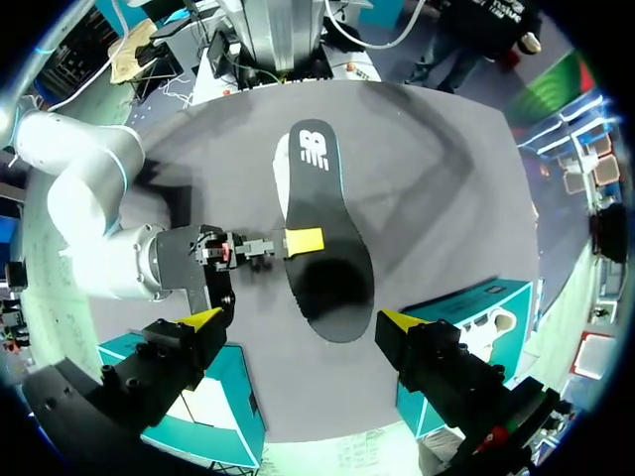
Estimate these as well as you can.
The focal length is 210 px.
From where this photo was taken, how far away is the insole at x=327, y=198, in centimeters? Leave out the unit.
21.8
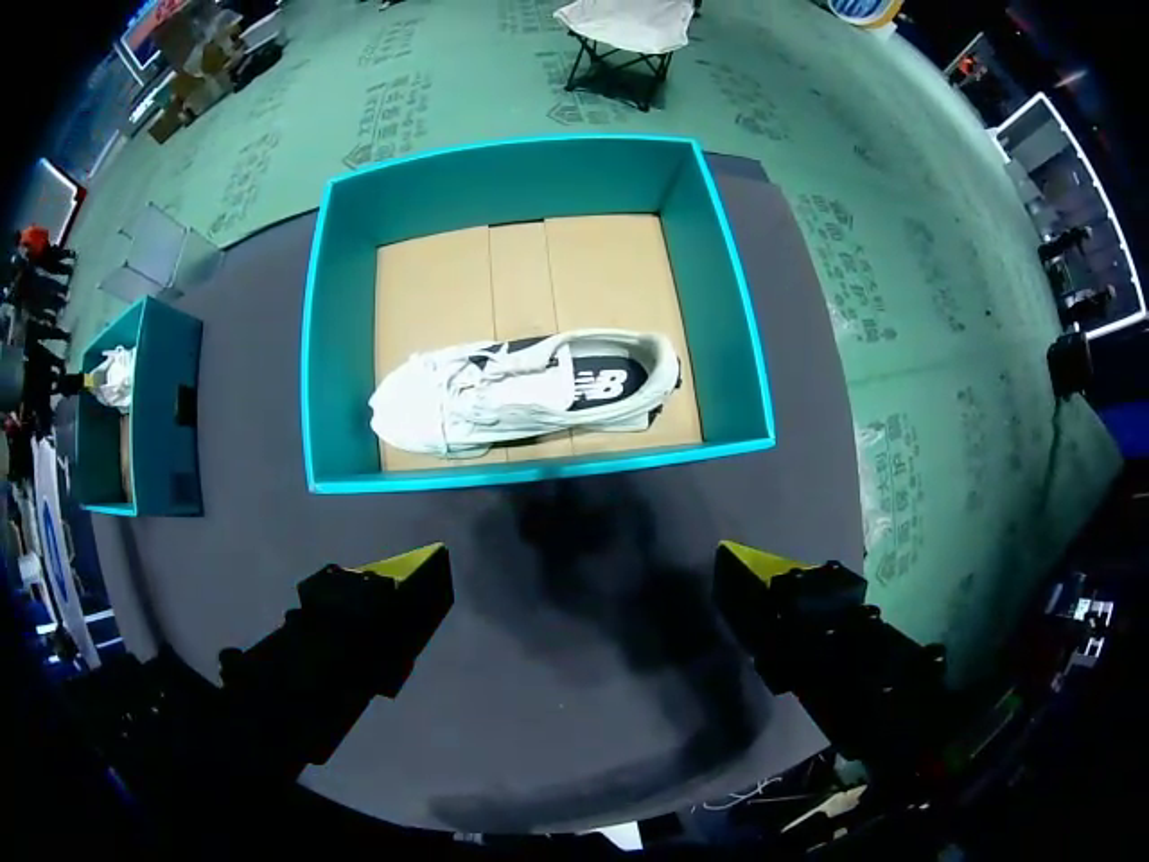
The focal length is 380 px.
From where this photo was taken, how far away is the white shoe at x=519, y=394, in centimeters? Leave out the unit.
29.3
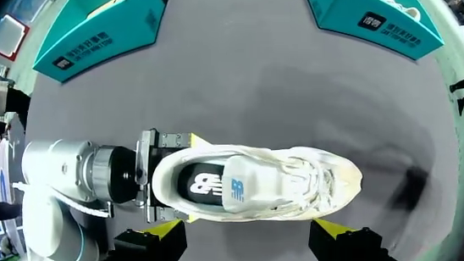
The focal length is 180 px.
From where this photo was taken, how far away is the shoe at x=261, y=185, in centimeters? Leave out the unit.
20.1
